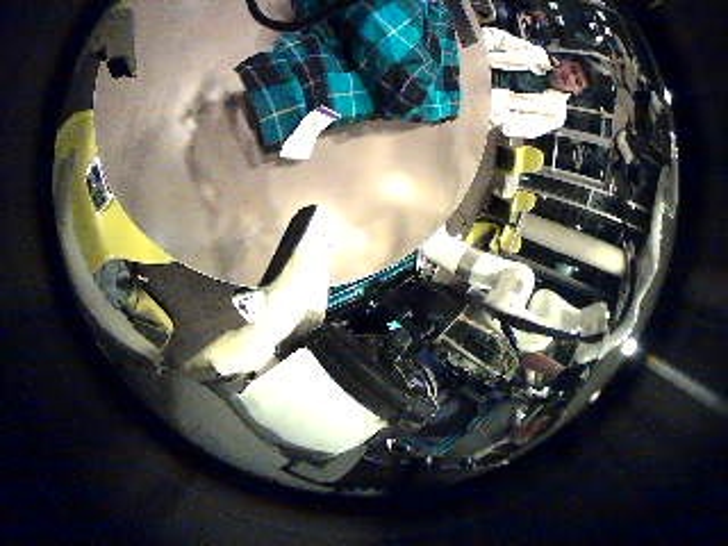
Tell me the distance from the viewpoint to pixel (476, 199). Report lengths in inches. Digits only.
91.8
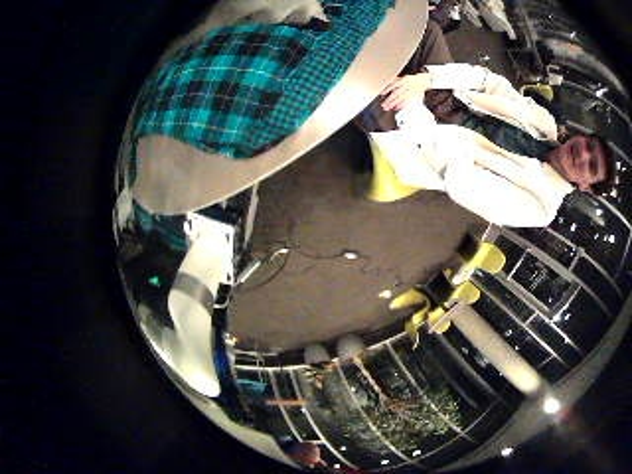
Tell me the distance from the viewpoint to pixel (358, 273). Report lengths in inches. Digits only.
58.8
